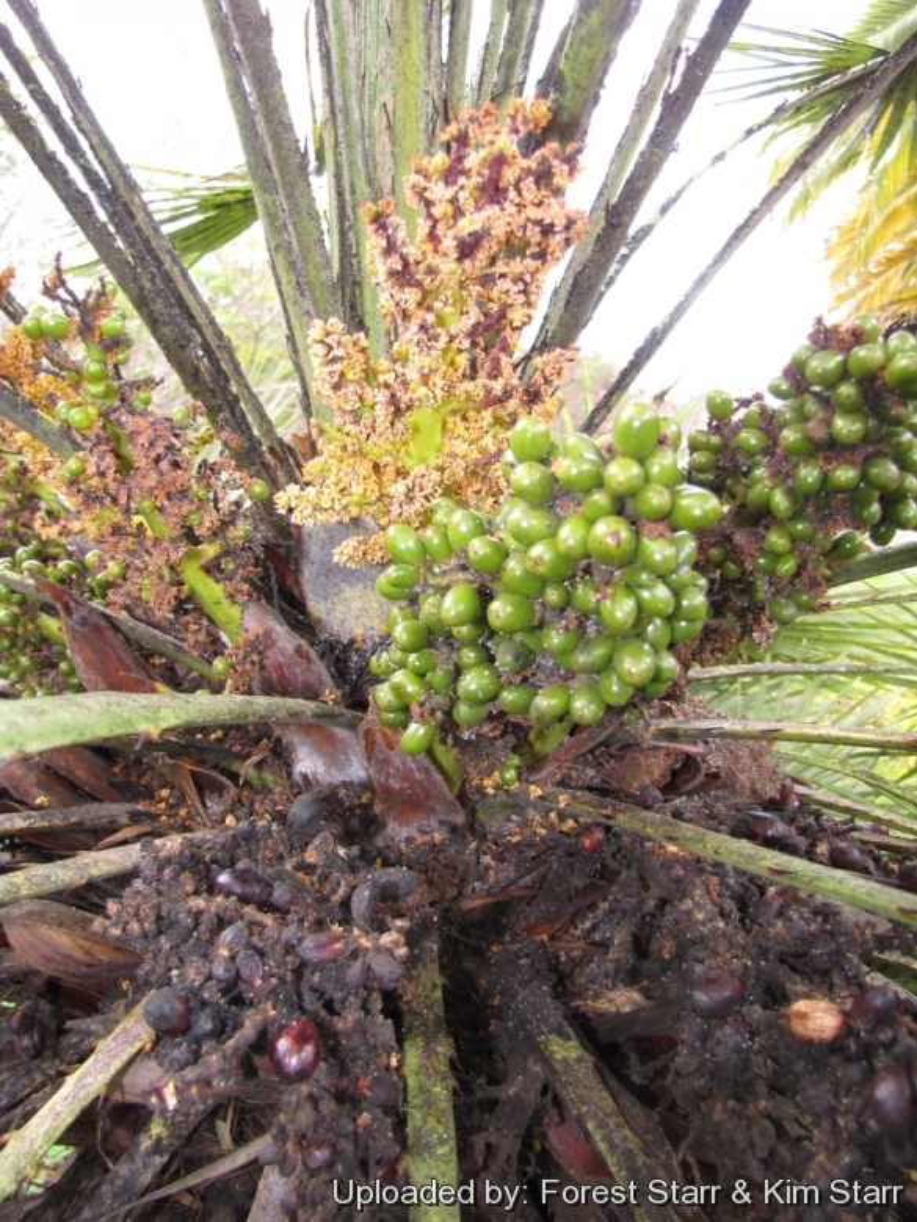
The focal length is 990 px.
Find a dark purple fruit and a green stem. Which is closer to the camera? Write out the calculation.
Dark purple fruit: pixel (892, 1099), depth ≈ 27.5 cm
Green stem: pixel (427, 1080), depth ≈ 32.1 cm
Comparison: 27.5 < 32.1
Closer: dark purple fruit
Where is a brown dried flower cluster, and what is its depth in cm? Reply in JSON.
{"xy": [444, 332], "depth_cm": 38.2}
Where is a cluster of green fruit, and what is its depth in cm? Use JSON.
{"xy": [547, 585], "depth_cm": 30.4}
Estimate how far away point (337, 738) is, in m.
0.418
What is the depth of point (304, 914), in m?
0.344
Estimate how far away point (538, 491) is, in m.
0.291
